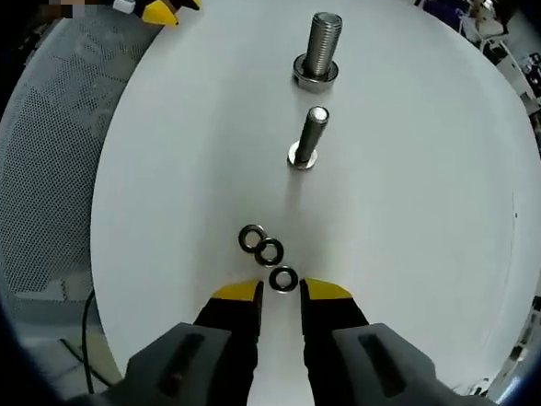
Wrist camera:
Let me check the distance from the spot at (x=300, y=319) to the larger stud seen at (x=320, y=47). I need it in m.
0.188 metres.
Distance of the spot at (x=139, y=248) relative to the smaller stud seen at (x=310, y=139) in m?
0.150 metres.
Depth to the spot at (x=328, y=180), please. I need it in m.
0.131 metres.
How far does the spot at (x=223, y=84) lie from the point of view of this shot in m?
0.142 metres.
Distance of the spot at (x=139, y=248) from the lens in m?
0.130 metres.
